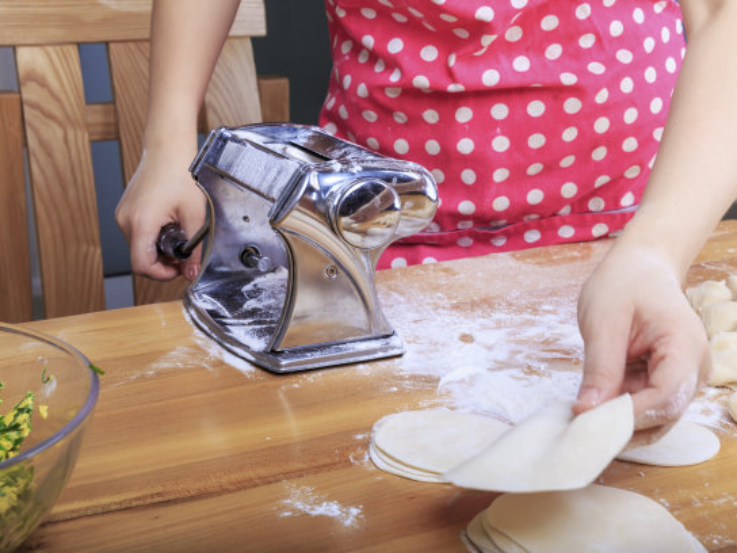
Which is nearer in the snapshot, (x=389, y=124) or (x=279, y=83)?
(x=389, y=124)

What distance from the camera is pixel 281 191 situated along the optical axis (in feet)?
2.97

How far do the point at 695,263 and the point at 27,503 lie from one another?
979mm

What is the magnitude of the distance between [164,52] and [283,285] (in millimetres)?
451

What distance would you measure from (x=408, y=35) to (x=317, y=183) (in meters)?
0.54

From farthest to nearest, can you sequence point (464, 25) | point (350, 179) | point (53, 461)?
point (464, 25)
point (350, 179)
point (53, 461)

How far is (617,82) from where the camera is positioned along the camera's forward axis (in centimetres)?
135

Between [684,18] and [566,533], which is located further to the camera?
[684,18]

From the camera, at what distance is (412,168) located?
2.95ft

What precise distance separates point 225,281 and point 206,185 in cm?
13

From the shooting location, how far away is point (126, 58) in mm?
1575

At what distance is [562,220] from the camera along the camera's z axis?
1.40m

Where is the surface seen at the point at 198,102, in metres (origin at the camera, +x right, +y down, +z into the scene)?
(-0.25, -0.26, 1.35)

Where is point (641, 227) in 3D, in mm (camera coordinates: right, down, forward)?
(253, -46, 845)

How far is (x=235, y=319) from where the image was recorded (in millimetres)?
1047

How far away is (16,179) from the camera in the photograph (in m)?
1.54

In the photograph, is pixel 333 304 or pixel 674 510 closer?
pixel 674 510

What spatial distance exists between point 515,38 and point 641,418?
79 cm

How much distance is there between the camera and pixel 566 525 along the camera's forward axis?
0.67m

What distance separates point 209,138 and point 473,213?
0.48 meters

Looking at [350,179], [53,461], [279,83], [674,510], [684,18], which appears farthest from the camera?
[279,83]

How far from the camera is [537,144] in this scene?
1.36 meters

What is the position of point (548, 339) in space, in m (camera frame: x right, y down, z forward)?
(0.20, 0.07, 1.02)
